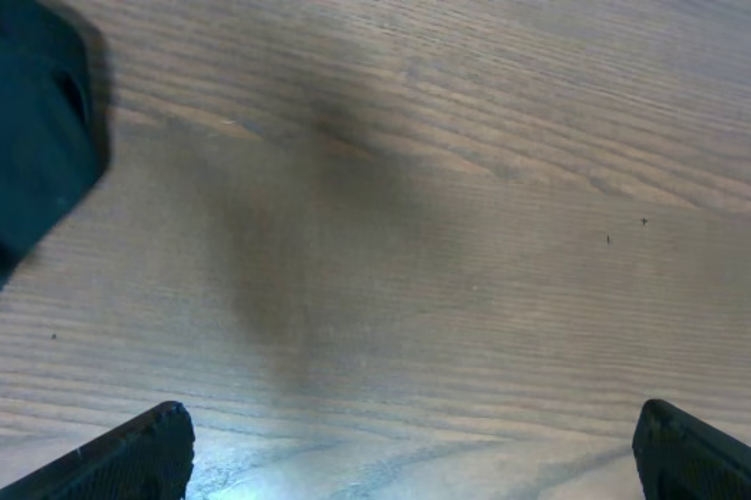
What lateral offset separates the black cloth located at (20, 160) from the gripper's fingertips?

Should be 19.4 centimeters left.

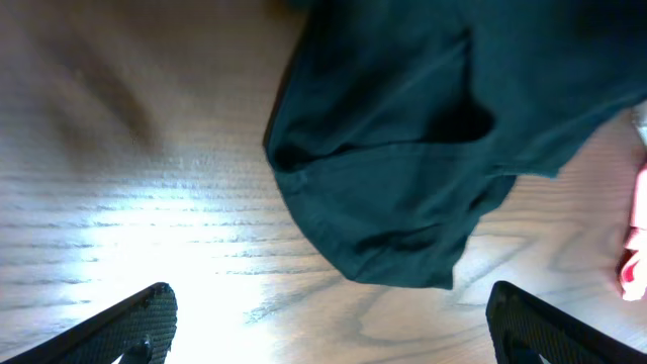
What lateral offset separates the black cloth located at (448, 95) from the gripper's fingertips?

Should be 7.4 centimeters right.

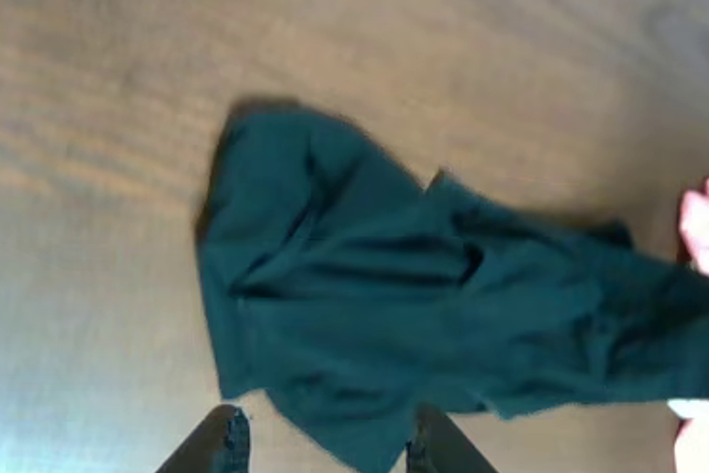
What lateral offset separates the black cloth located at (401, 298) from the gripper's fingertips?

Should be 5.7 centimeters right.

